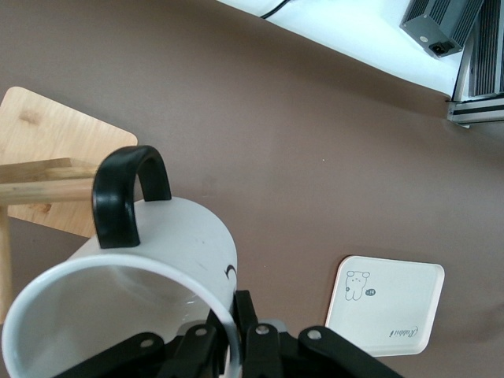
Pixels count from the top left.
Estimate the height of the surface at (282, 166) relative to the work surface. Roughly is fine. Roughly 0 centimeters
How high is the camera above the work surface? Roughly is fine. Roughly 48 centimeters
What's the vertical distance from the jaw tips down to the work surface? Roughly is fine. Roughly 33 centimeters
